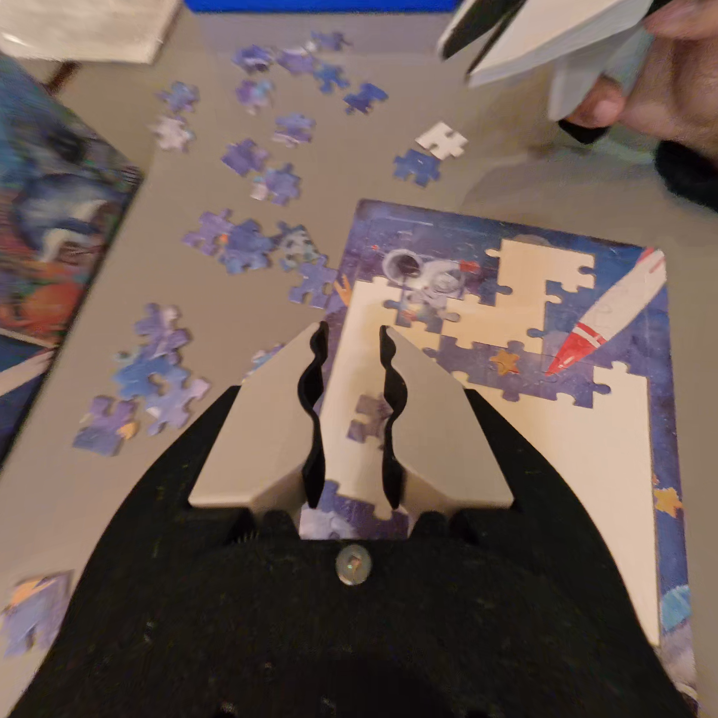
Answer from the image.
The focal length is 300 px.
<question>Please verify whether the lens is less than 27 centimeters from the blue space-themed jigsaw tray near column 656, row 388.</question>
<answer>Yep.</answer>
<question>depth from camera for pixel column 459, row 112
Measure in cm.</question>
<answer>I'd say 25.3 centimeters.</answer>
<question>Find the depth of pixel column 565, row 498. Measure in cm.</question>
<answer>It's about 6.4 centimeters away.</answer>
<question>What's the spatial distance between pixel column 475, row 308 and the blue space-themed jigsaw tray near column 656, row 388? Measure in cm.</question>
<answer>I'd say 11.4 centimeters.</answer>
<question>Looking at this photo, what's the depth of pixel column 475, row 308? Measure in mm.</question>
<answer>Approximately 199 millimeters.</answer>
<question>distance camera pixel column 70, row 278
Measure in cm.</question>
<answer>About 20.1 centimeters from the camera.</answer>
